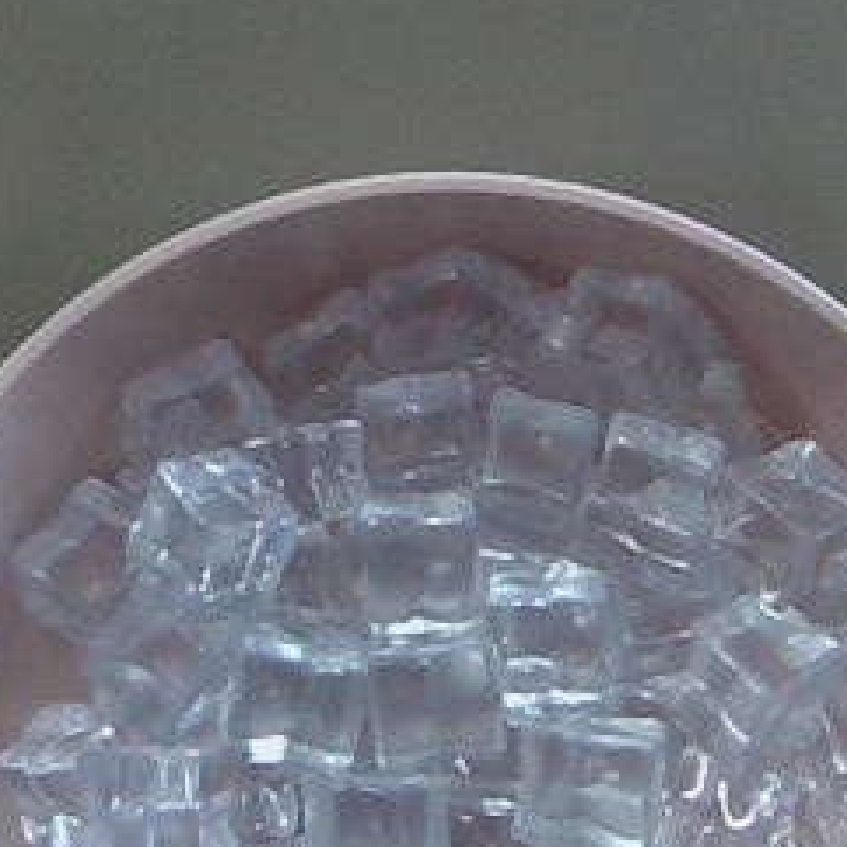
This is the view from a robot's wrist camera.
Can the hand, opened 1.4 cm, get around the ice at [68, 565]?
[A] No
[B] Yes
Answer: A
